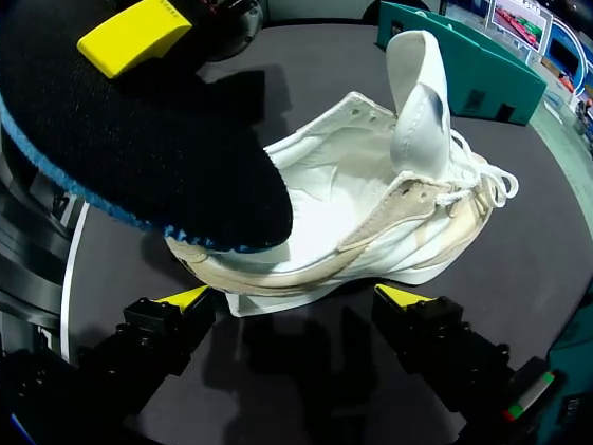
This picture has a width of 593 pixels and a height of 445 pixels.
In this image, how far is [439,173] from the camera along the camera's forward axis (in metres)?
0.094

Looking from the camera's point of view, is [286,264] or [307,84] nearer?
[286,264]

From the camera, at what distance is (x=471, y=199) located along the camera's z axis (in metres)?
0.137

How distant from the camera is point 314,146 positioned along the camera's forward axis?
134 millimetres

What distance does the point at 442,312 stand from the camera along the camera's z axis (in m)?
0.067

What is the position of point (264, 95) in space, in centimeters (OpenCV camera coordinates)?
(-5.1, -20.4, 31.9)

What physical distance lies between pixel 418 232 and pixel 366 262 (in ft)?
0.134

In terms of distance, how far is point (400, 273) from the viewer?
153mm

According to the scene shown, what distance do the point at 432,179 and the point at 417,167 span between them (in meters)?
0.020

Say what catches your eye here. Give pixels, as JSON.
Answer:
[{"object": "laces", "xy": [462, 195]}]

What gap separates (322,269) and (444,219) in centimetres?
9.4

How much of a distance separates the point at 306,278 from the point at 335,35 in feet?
2.312

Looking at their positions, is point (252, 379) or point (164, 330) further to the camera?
point (252, 379)

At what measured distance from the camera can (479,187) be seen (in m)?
0.129

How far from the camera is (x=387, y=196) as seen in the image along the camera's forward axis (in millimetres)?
86

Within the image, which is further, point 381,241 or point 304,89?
point 304,89

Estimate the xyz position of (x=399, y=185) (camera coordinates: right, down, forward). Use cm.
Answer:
(4.1, -1.4, 8.3)

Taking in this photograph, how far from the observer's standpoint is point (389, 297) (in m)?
0.100
